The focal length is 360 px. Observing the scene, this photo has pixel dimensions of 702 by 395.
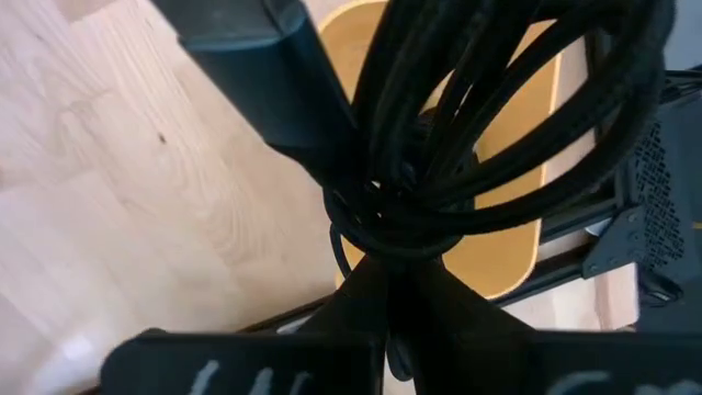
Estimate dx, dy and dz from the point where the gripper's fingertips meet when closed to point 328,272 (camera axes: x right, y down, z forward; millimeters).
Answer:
(-31, 51, 221)

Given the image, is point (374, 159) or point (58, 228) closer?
point (374, 159)

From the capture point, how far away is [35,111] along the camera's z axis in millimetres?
258

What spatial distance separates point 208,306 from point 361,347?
34.1 centimetres

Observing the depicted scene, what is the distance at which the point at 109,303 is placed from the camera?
32.3 centimetres

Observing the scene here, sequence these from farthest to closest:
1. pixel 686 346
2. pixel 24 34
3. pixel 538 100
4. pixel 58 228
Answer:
pixel 58 228 > pixel 24 34 > pixel 538 100 > pixel 686 346

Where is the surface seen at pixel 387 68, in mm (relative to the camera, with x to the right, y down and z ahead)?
(7, -25, 68)

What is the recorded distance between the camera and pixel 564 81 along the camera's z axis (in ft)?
0.920

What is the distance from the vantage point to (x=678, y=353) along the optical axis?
3.3cm

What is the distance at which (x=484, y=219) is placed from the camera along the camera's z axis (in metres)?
0.075

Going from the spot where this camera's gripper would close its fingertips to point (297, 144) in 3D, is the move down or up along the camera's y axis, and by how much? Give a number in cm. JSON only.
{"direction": "up", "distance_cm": 2.8}

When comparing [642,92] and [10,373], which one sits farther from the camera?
[10,373]

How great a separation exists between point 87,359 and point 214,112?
28.5cm

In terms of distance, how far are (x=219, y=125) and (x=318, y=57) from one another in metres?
0.246

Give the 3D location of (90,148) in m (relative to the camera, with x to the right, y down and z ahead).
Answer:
(-0.202, -0.039, 0.271)

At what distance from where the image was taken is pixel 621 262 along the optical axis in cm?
34.3

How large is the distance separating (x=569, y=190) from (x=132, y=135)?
296 mm

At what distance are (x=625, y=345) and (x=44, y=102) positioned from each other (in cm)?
34.6

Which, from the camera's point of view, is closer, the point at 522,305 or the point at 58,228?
the point at 58,228

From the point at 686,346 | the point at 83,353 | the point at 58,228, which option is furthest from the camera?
the point at 83,353

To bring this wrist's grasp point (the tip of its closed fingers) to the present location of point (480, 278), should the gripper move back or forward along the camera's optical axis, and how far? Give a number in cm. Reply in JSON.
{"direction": "forward", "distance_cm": 15.6}

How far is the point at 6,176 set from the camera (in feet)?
0.896

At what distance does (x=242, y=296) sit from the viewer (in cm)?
33.3

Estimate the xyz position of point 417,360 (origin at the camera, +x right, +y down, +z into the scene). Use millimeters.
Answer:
(14, 35, 75)

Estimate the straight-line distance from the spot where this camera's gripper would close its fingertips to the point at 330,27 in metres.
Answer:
0.146

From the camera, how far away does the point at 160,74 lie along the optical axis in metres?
0.256

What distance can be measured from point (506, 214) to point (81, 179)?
323 millimetres
